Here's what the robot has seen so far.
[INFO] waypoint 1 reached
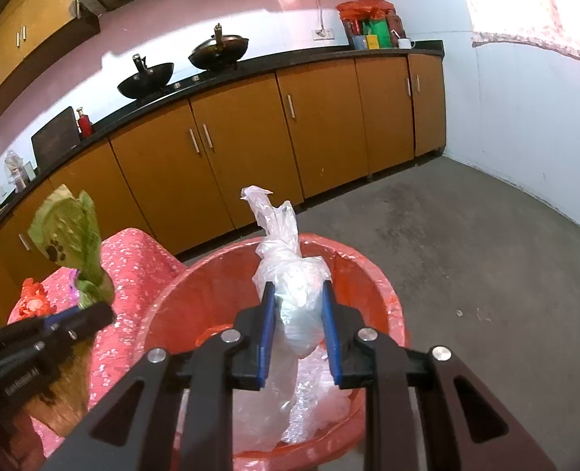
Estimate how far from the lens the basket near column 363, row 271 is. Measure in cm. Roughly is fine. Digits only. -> 24
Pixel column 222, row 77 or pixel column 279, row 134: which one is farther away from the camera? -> pixel column 279, row 134
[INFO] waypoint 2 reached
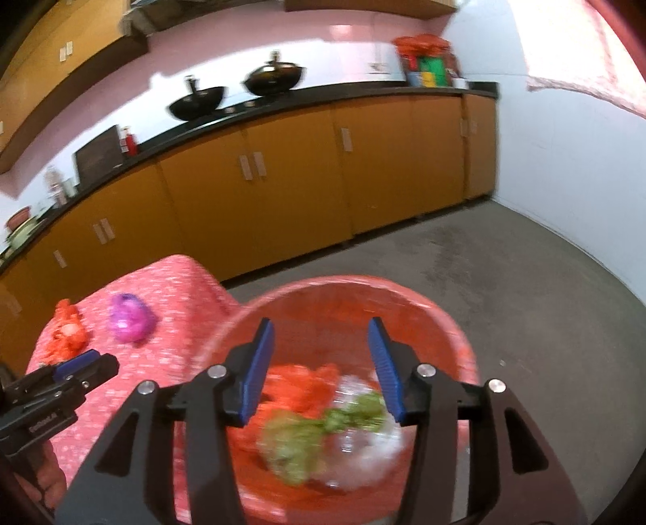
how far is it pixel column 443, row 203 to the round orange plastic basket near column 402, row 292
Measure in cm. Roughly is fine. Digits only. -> 126
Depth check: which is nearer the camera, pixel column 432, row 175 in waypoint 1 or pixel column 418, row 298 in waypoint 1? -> pixel column 418, row 298 in waypoint 1
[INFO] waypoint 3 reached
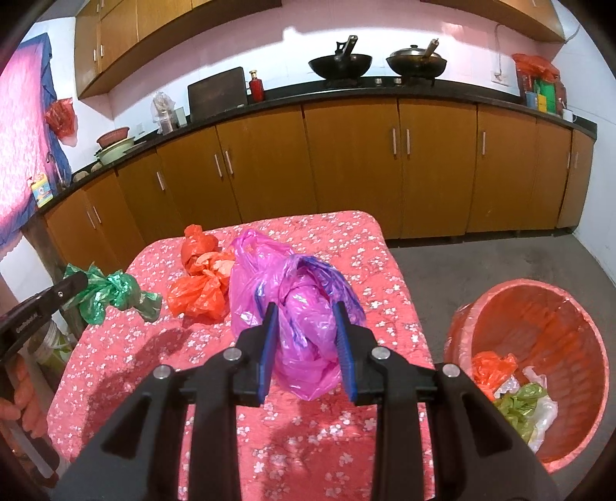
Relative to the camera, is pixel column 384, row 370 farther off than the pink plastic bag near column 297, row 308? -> No.
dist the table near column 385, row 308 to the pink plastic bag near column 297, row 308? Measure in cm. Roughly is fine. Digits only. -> 18
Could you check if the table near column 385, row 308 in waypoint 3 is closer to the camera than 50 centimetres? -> Yes.
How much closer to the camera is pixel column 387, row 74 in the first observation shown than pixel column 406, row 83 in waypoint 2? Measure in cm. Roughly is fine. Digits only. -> 30
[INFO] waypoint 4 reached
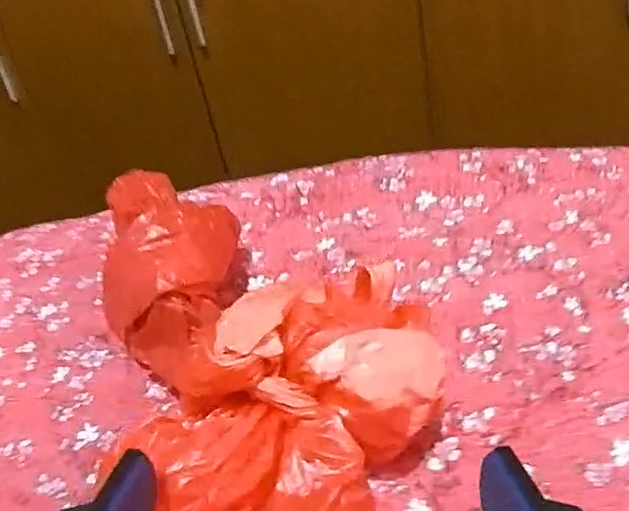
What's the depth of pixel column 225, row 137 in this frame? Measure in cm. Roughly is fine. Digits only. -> 93
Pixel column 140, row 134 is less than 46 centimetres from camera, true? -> No.
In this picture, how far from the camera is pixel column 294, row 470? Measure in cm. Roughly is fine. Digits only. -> 12
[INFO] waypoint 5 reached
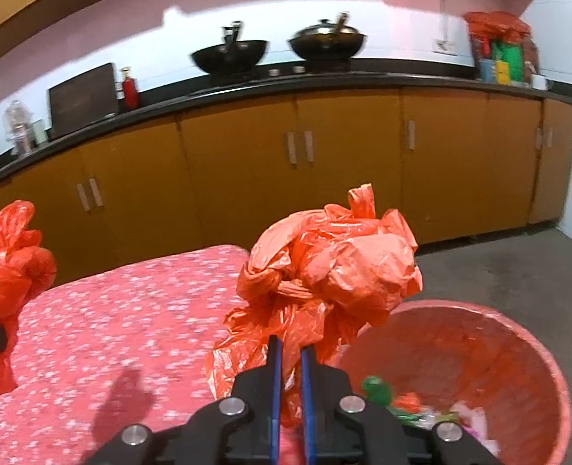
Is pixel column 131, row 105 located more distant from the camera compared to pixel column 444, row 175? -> Yes.
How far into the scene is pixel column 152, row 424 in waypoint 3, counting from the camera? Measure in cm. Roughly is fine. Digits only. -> 4
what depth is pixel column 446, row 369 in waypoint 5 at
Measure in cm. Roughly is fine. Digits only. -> 37
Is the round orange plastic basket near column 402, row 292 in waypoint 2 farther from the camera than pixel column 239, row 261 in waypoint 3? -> Yes.
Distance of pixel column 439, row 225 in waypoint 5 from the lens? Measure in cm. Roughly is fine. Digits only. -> 123
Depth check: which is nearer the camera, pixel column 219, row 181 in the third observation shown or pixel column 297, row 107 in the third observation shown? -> pixel column 297, row 107 in the third observation shown
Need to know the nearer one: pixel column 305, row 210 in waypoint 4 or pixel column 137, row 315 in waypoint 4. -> pixel column 137, row 315 in waypoint 4
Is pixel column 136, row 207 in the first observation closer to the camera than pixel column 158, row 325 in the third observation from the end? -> No.
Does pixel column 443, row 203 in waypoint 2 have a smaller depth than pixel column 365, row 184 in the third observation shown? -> No.
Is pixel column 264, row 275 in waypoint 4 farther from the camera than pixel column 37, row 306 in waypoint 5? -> No.
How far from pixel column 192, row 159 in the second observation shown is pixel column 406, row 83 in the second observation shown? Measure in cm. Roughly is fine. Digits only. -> 148
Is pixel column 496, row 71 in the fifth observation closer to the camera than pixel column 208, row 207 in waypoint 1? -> No.
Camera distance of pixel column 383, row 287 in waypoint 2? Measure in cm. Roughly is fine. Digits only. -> 28
